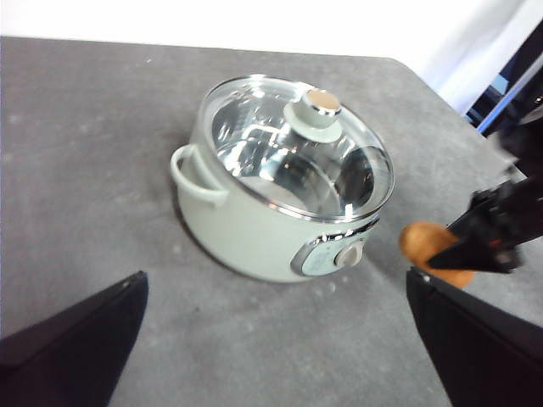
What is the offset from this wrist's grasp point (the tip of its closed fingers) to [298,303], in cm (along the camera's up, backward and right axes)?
(-9.4, -33.1, 2.5)

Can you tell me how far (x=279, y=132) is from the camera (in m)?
0.504

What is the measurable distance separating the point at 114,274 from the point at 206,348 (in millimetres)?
126

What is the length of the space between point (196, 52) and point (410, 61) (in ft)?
2.382

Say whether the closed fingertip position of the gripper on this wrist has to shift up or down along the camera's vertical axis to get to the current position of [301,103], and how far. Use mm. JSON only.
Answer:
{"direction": "up", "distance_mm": 132}

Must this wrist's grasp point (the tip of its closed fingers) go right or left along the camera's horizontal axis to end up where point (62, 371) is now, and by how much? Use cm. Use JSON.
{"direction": "left", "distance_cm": 4.8}

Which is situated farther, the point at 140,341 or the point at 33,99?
the point at 33,99

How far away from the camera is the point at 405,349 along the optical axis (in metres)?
0.472

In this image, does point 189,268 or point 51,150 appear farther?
point 51,150

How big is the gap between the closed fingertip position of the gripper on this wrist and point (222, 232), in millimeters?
284

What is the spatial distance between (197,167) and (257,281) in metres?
0.160

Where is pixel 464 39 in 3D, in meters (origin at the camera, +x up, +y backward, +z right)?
(0.525, -1.234, 0.595)

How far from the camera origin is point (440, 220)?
26.40 inches

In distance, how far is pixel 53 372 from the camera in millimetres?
84

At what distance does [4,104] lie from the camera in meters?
0.517

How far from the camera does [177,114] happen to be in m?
0.624

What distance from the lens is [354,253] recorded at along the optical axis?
0.414 meters

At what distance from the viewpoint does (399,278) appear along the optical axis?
1.794ft

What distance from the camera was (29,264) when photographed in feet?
1.279

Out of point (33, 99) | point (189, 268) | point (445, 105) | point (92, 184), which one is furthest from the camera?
point (445, 105)

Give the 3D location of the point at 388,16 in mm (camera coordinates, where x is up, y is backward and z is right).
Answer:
(482, -994, 283)

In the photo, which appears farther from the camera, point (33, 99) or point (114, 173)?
point (33, 99)

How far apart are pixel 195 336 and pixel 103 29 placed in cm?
56.5

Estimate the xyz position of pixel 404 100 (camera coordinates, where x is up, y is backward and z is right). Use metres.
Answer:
(0.255, -0.949, 0.310)

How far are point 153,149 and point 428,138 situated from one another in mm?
598

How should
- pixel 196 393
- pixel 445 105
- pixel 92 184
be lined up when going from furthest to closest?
pixel 445 105
pixel 92 184
pixel 196 393

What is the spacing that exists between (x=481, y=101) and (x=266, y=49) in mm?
1245
